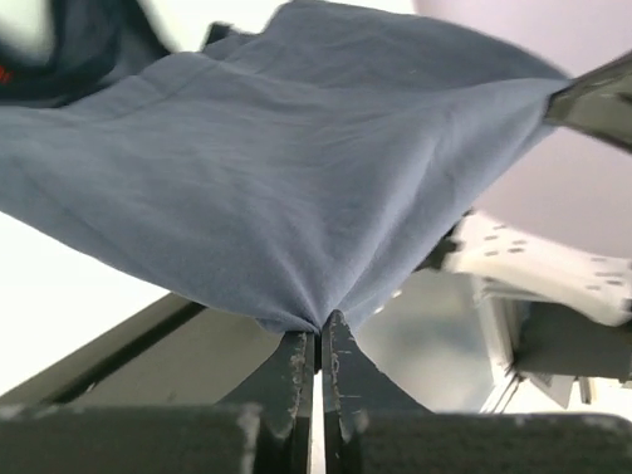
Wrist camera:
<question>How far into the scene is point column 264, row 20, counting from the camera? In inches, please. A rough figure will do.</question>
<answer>22 in.</answer>
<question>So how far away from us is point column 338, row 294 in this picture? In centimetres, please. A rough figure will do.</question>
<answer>14 cm.</answer>
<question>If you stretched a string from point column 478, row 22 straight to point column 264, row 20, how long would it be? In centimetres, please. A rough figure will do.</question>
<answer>36 cm.</answer>
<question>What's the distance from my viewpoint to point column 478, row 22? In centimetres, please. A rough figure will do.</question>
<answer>74 cm.</answer>
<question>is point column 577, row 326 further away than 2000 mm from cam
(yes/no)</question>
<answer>No.</answer>
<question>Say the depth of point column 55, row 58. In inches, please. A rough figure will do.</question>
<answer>15 in.</answer>
